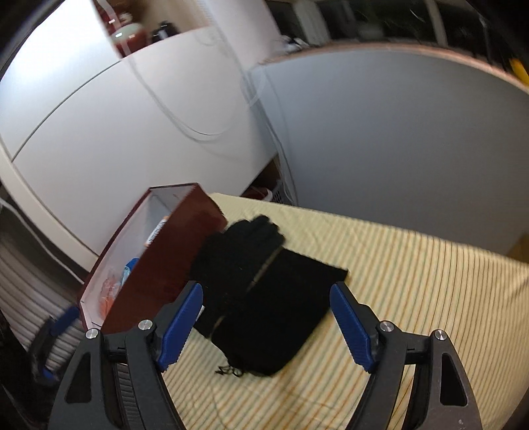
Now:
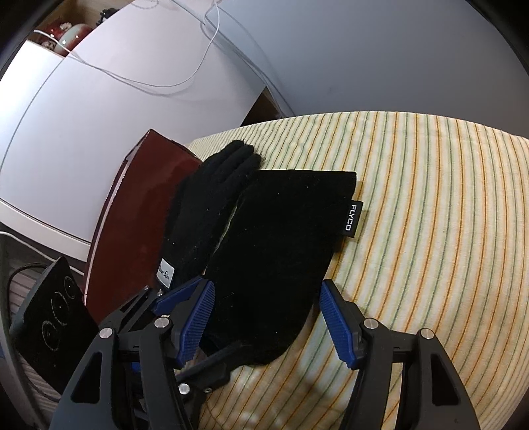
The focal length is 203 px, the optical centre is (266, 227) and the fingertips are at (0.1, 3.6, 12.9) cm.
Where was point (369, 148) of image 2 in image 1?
[361, 251]
